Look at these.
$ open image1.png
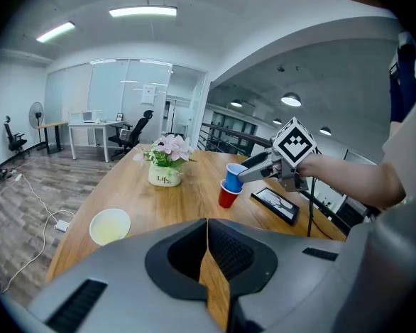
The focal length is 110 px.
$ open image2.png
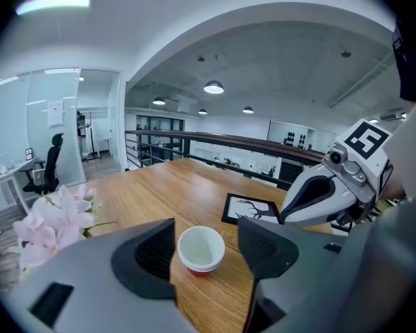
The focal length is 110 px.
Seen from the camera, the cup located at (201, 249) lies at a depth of 6 in.
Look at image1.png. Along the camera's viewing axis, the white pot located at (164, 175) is 14 in out.
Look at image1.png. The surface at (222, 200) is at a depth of 14 in.
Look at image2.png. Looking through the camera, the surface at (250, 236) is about 3 in away.
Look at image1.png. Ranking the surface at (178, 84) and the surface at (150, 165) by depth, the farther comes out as the surface at (178, 84).
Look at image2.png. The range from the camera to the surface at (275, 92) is 152 in.
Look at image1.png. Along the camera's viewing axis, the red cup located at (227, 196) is 13 in out.
